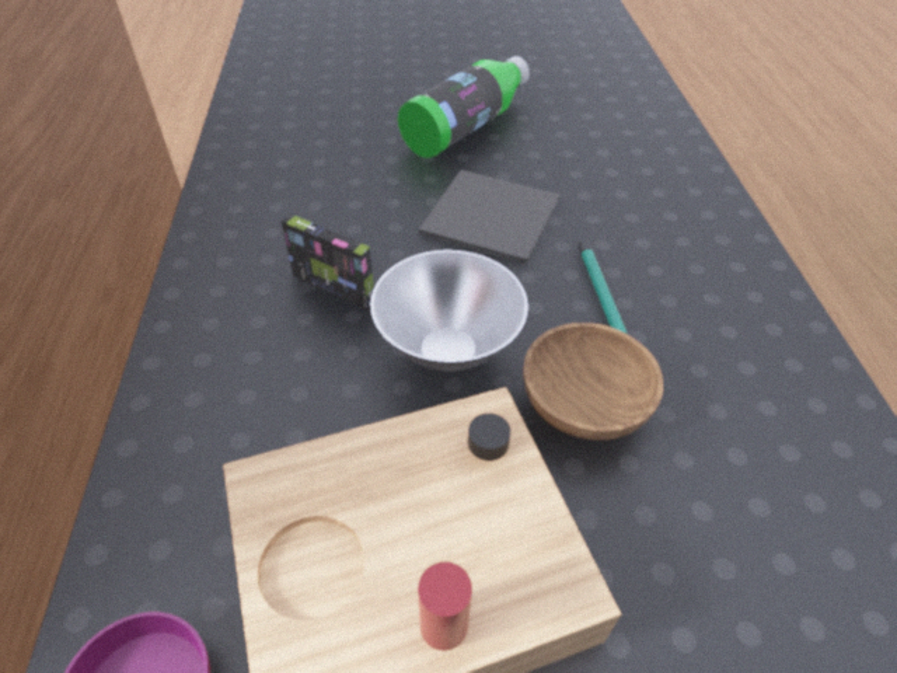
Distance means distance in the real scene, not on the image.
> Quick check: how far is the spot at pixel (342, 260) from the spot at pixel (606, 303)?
~20.5 cm
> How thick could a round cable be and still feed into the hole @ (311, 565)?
~5.4 cm
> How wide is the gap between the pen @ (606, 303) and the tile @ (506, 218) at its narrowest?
~3.4 cm
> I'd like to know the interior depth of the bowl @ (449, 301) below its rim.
~4.8 cm
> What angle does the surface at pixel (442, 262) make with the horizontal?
~66°
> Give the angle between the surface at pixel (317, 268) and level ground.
~90°
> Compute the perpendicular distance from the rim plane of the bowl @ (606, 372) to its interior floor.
~3.0 cm
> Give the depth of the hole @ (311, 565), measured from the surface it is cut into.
~0.7 cm
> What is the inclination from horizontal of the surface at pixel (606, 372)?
~33°
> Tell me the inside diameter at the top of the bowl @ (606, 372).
~8.4 cm
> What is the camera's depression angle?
~48°
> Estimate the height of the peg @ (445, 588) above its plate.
~4.6 cm
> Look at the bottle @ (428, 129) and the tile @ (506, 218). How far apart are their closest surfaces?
~2.9 cm
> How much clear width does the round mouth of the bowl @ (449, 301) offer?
~10.4 cm
